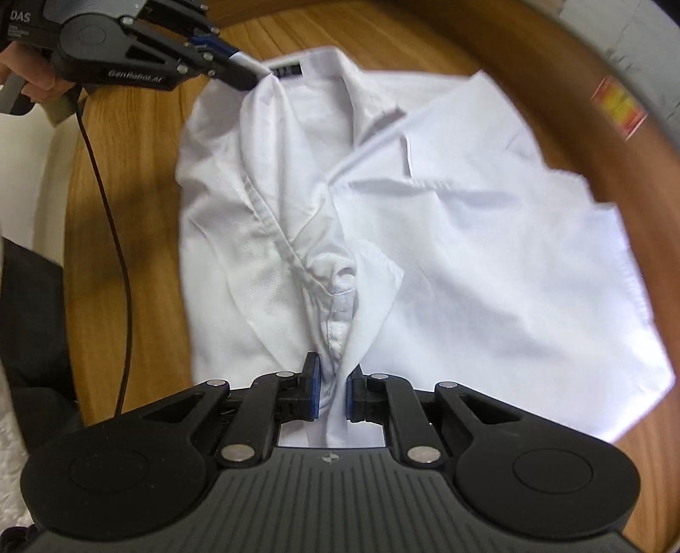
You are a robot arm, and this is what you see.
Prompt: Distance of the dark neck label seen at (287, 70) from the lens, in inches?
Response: around 11.4in

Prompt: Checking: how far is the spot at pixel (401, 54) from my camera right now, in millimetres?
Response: around 327mm

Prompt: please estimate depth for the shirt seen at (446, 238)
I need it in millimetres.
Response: around 216mm

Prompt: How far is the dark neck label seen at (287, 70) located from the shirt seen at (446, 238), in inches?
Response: around 9.9in

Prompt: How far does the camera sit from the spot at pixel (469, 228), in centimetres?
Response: around 22.7cm

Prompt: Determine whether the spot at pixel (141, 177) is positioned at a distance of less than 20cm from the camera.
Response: no

